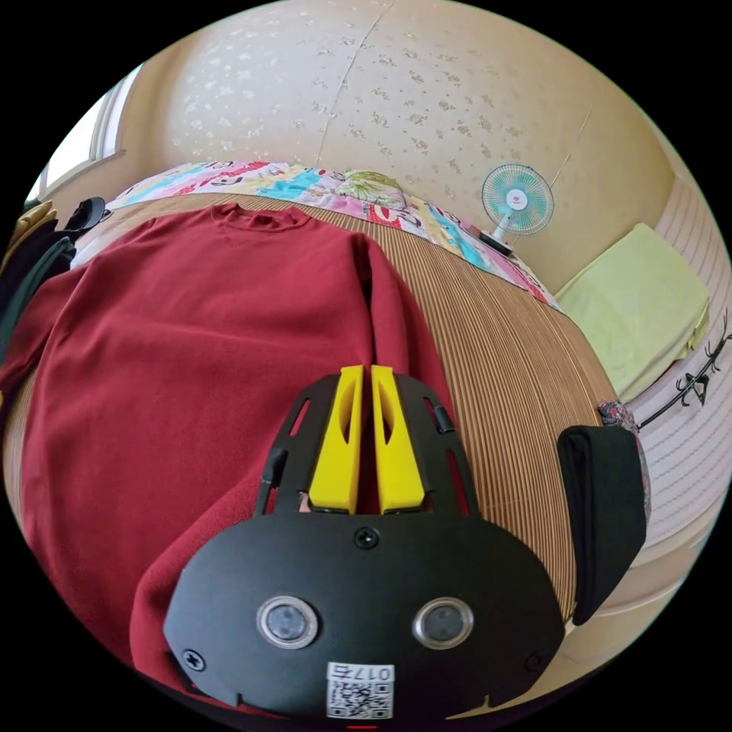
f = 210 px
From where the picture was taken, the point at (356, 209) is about 0.756 metres away.
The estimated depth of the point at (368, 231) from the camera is 0.573 metres.
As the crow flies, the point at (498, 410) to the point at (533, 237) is 2.052 metres.
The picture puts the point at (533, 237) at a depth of 1.296 metres.
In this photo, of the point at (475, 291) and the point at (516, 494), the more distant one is the point at (475, 291).
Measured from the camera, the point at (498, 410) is 0.302 metres away.
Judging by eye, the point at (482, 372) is 0.340 metres from the camera.
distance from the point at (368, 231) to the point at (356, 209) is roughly 0.322 metres
